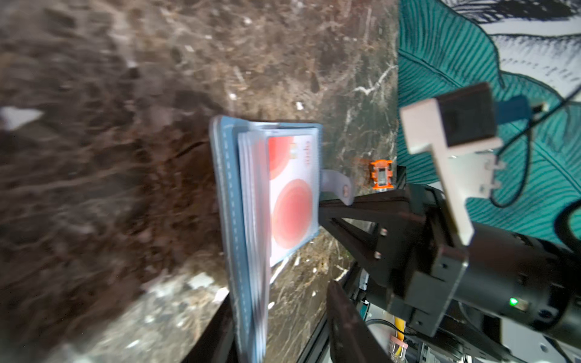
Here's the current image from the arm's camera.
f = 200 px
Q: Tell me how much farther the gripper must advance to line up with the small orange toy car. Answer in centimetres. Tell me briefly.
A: About 21.9 cm along the axis.
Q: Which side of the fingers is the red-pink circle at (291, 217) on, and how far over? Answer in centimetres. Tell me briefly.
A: My estimate is 0.7 cm right.
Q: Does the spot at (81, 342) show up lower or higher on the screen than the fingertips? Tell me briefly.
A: In the shot, the spot at (81, 342) appears lower than the fingertips.
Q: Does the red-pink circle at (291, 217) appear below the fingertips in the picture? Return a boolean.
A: False.
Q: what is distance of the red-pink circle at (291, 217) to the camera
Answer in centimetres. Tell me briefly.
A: Estimated at 16.6 cm.
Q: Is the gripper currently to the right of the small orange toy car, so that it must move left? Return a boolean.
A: False
